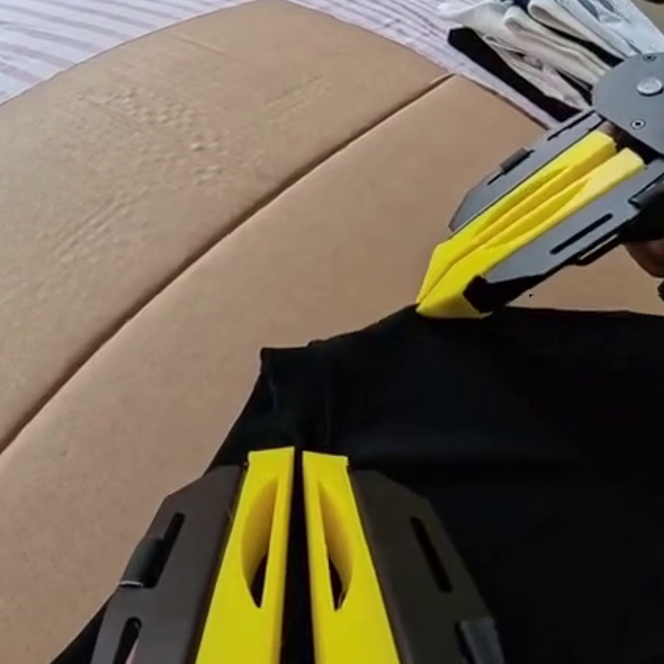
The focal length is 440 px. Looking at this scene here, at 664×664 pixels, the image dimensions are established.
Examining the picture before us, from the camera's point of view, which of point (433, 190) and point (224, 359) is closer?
point (224, 359)

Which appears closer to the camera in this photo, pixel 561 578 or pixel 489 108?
pixel 561 578

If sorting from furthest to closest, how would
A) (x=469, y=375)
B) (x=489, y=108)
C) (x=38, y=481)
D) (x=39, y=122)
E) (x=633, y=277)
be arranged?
(x=489, y=108)
(x=633, y=277)
(x=39, y=122)
(x=469, y=375)
(x=38, y=481)

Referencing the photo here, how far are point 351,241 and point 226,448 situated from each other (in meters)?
0.187

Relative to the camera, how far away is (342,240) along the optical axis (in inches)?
13.47

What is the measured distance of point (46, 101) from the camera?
36.0 centimetres

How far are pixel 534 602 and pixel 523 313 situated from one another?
21.2 cm

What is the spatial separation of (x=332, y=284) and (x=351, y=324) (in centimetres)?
3.5

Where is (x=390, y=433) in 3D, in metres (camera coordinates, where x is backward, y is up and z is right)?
(-0.257, -0.058, 0.036)

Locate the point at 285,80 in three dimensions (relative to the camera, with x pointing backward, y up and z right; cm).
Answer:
(-44.9, 27.3, -4.2)

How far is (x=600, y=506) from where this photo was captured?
26.9 cm

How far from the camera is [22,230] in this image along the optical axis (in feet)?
0.910

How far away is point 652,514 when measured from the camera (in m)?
0.275

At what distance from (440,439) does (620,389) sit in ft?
0.614

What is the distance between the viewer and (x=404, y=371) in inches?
11.11

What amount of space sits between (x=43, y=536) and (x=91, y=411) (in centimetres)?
7.7

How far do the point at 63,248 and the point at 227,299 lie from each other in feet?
0.412

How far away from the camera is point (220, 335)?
0.897 ft

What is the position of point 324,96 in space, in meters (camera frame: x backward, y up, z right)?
(-0.449, 0.251, -0.002)

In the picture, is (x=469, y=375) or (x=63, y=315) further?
(x=469, y=375)

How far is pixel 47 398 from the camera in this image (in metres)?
0.225

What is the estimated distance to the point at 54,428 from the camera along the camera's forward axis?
0.710 feet

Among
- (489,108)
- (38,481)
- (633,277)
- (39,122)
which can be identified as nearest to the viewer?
(38,481)
